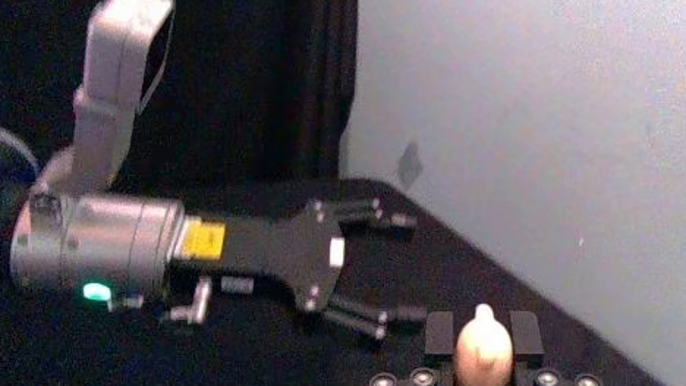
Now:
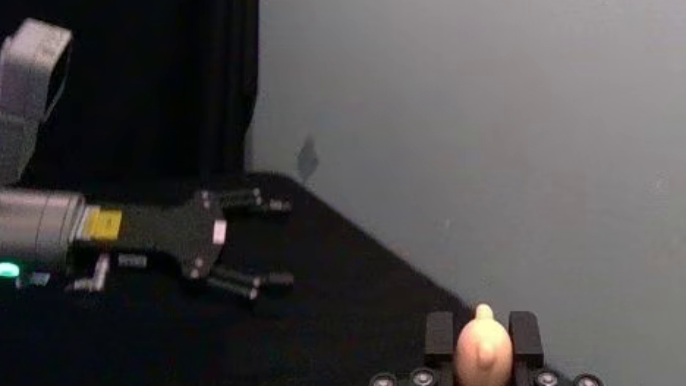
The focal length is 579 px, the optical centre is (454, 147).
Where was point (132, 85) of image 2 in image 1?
[229, 86]
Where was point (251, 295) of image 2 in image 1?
[377, 334]
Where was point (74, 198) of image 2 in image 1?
[172, 208]
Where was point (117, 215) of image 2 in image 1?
[220, 228]
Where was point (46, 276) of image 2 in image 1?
[139, 302]
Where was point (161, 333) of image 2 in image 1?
[265, 364]
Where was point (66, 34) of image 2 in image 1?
[167, 1]
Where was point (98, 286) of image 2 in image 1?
[199, 317]
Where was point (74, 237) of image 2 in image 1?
[171, 254]
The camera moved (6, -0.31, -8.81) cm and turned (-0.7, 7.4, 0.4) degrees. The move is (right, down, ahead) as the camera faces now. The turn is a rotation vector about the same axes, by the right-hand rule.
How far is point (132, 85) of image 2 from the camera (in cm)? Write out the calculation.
In image 1: (229, 86)
Lens distortion: small
Corrected for the turn = (229, 86) rotated by (0.7, -7.4, -0.4) degrees = (137, 77)
Shift in y = 77 − 85 = -8 px, too small to triangulate
Depth by eye ≈ 95.5 cm
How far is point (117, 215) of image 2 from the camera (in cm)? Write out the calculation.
In image 1: (220, 228)
Lens distortion: small
Corrected for the turn = (220, 228) rotated by (0.7, -7.4, -0.4) degrees = (129, 228)
Shift in y = 228 − 215 = 13 px
Pixels from centre = 228 − 147 = 81 px
Depth = (focal length × move down − pixels from centre × move ahead) / shift = (579 × (-0.31) − 81 × (-8.81)) / 13 = (-179.49 − (-713.61)) / 13 = 534.12 / 13 = 41.1 cm
